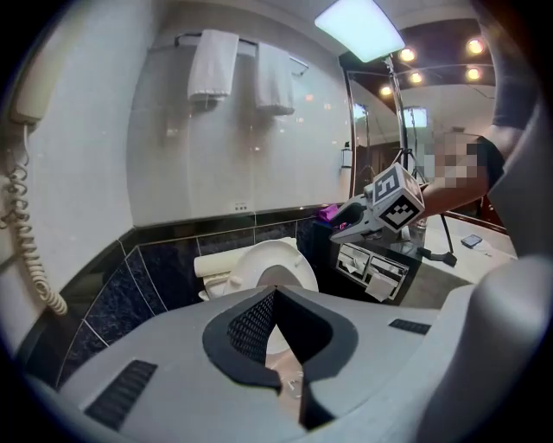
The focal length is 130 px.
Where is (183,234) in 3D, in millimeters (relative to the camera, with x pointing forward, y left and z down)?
(418, 327, 55)

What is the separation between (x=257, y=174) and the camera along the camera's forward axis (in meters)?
0.50

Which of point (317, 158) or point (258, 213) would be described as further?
point (317, 158)

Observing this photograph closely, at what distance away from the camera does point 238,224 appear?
513mm

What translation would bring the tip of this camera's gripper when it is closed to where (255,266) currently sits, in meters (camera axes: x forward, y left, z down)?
(0.251, 0.061, 0.082)

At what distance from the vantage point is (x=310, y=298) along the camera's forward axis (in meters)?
0.08

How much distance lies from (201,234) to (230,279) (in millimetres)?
224

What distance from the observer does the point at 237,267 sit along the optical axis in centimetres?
33.7

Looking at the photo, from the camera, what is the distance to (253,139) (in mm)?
459

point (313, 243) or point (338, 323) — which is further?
point (313, 243)

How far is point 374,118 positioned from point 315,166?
102.7 cm

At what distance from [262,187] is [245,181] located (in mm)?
74

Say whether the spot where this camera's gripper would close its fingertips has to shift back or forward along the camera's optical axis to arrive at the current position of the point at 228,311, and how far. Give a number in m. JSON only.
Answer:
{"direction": "back", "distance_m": 0.047}

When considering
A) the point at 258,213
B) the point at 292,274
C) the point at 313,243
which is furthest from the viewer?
the point at 313,243

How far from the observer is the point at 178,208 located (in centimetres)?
39.2

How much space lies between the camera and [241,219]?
51.4 centimetres

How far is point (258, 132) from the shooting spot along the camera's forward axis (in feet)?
1.51

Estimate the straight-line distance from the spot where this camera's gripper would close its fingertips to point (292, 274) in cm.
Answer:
29.2

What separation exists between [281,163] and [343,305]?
0.56m

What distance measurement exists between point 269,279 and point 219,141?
489 mm

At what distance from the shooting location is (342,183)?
0.78 metres

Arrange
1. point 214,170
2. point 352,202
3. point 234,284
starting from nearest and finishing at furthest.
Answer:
point 352,202
point 234,284
point 214,170

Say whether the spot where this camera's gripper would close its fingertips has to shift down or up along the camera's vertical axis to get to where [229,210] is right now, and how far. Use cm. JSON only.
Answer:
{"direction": "up", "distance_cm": 8.8}

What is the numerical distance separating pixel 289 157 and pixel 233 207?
0.33 m

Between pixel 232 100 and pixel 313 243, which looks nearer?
pixel 232 100

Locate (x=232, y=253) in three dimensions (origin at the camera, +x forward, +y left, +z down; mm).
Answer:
(482, 157, 132)

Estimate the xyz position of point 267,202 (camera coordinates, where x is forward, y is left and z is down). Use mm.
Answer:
(553, 27, -76)
